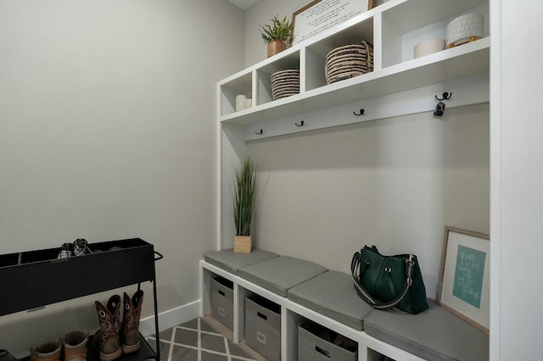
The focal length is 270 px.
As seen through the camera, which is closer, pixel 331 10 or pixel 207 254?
pixel 331 10

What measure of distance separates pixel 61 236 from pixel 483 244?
210 centimetres

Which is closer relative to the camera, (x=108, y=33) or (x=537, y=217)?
(x=537, y=217)

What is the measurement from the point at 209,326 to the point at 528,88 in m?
2.12

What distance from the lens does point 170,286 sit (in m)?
1.93

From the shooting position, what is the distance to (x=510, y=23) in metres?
0.66

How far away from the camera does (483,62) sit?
1061mm

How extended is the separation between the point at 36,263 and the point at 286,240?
142 centimetres

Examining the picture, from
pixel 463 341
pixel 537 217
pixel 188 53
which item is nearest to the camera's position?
pixel 537 217

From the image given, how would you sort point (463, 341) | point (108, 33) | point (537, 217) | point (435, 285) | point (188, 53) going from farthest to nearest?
point (188, 53)
point (108, 33)
point (435, 285)
point (463, 341)
point (537, 217)

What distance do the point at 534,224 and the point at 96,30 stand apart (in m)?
2.17

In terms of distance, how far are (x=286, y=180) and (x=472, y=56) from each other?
129 cm

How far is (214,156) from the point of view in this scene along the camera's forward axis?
2168mm

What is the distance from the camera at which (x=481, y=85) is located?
3.81ft

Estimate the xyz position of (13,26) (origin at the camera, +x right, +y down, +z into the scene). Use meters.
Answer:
(-1.31, -0.78, 1.37)

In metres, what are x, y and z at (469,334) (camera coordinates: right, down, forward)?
(0.75, 0.58, 1.02)

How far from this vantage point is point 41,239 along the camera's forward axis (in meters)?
1.45

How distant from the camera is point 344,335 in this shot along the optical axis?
3.92 ft

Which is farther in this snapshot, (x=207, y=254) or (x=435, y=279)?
(x=207, y=254)

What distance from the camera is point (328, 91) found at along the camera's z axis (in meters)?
1.42

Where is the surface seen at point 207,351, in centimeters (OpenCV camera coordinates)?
(-39, 105, 166)

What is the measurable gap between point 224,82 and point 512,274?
200 cm

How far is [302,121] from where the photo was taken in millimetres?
1853
